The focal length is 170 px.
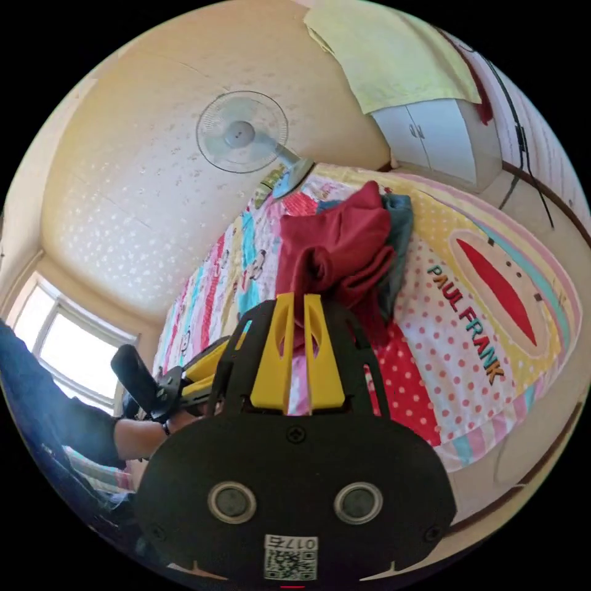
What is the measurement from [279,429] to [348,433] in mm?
22

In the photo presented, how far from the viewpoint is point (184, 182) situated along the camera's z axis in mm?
1041

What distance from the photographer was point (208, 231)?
1.415m

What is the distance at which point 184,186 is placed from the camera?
1064 mm

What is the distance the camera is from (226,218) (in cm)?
137.9

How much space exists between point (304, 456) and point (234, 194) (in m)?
1.625

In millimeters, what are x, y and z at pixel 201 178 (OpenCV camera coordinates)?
(-779, -1007, 1067)

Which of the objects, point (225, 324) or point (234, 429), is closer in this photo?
point (234, 429)

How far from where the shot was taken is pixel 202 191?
1149 millimetres

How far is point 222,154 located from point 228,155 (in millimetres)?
52

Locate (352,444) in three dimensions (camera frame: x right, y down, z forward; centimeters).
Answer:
(1.7, 4.4, 4.1)

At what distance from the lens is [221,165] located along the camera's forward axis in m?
1.045

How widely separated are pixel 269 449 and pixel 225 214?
166.3cm

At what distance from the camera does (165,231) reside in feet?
4.196

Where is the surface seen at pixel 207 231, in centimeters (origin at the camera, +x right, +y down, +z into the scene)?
(-84.1, -65.2, 141.3)

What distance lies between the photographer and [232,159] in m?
1.030

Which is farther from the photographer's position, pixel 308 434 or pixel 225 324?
pixel 225 324

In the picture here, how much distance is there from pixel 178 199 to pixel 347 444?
5.772 feet

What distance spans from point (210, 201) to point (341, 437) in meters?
1.666

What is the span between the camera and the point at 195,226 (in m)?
1.342
